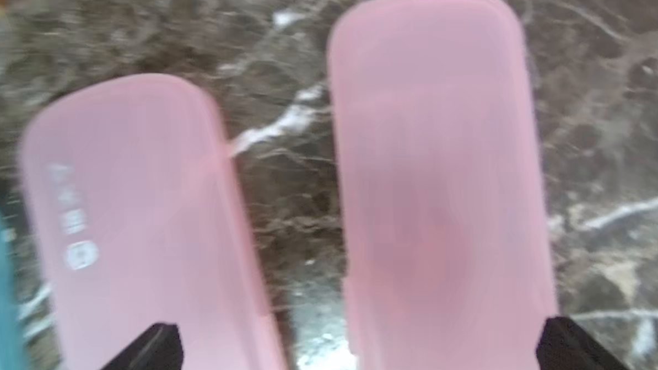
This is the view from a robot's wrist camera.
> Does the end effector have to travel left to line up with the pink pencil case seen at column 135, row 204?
Yep
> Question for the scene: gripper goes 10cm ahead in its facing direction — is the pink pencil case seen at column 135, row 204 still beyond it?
Nope
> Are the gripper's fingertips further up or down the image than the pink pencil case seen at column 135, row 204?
Down
